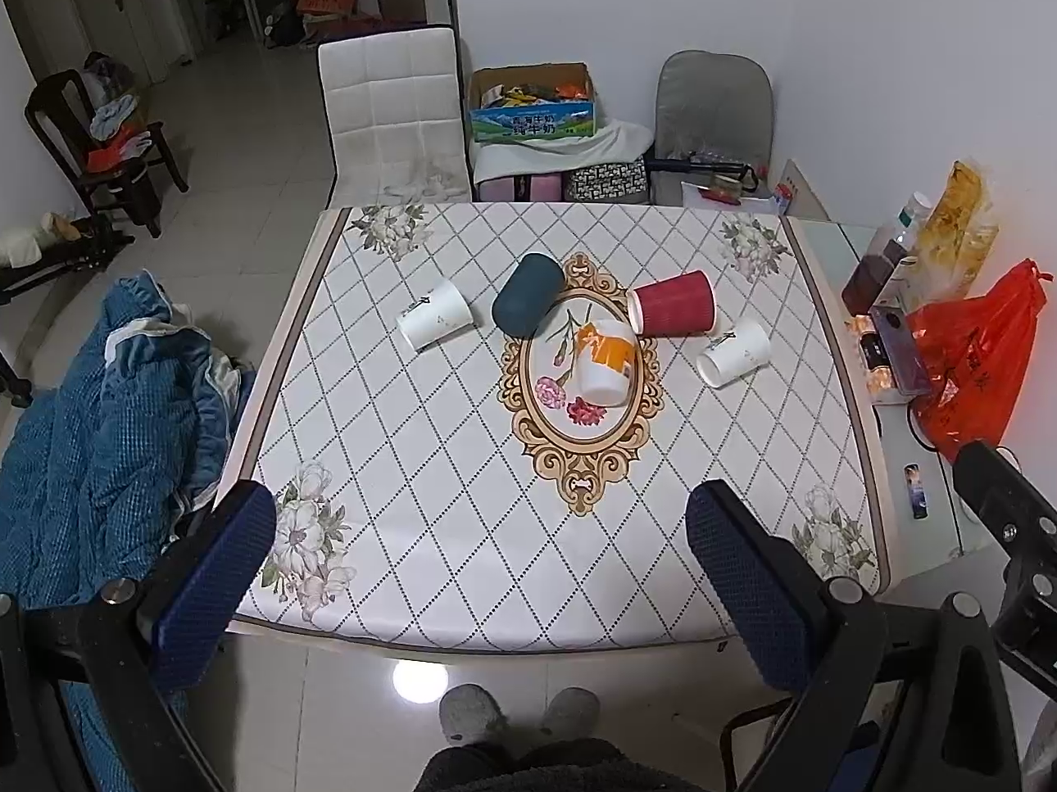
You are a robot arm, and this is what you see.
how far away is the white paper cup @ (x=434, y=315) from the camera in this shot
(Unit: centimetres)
66.6

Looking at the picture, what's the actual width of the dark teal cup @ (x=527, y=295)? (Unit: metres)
0.072

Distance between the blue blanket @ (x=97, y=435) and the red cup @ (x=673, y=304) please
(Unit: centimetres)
117.4

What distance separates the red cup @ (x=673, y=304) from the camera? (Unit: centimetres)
63.7

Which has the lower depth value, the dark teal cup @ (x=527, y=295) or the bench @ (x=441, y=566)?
bench

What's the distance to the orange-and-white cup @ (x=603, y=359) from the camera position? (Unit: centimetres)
59.2

